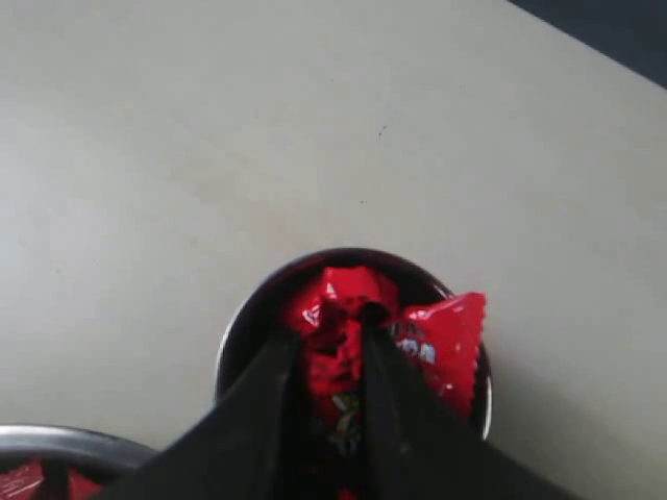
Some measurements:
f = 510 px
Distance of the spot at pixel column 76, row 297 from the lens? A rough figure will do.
Depth: 20 centimeters.
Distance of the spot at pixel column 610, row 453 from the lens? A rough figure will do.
It's roughly 19 centimeters from the lens.
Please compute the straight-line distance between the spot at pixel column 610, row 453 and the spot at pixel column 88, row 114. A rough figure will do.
Just about 25 centimeters.
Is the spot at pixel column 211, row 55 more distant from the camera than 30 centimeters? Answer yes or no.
no
